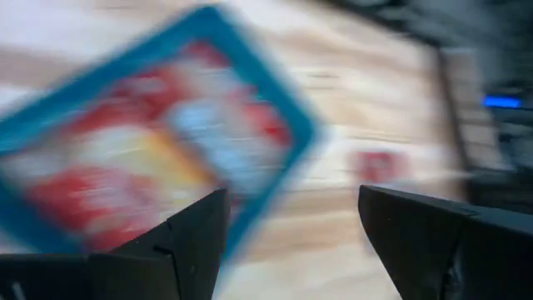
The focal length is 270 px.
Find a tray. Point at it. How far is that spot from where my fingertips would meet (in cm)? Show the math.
Where the fingertips would meet: at (293, 199), depth ≈ 11.0 cm
Tray: at (286, 112), depth ≈ 31.3 cm
Ahead = object depth - fingertip depth = 31.3 - 11.0 = 20.3 cm
Right of the fingertips ≈ 1.1 cm
Down from the fingertips ≈ -6.5 cm
Straight-line distance = sqrt(ahead^2 + right^2 + down^2) = sqrt(20.3^2 + 1.1^2 + (-6.5)^2) = 21.3 cm
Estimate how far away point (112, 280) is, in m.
0.04
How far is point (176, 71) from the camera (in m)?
0.28
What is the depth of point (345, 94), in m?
0.50
